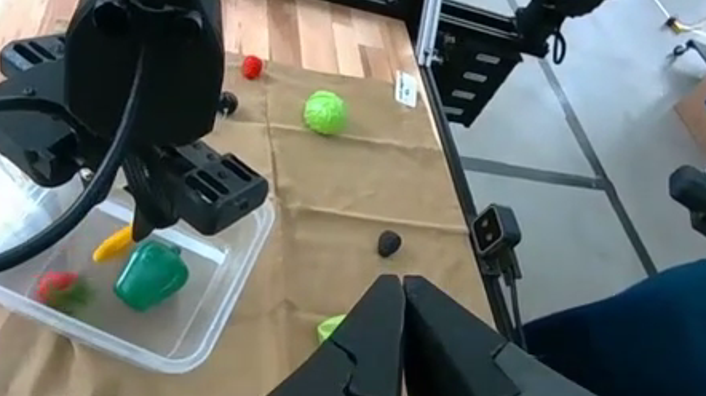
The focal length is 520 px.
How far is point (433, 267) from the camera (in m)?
0.555
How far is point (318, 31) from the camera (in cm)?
73.3
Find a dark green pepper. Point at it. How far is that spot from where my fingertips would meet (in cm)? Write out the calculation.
Where the fingertips would meet: pixel (410, 302), depth ≈ 11.0 cm
Dark green pepper: pixel (155, 273), depth ≈ 39.6 cm
Ahead = object depth - fingertip depth = 39.6 - 11.0 = 28.6 cm
Right of the fingertips ≈ -16.9 cm
Down from the fingertips ≈ 2.8 cm
Straight-line distance = √(ahead² + right² + down²) = √(28.6² + (-16.9)² + 2.8²) = 33.3 cm
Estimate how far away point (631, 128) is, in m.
2.665
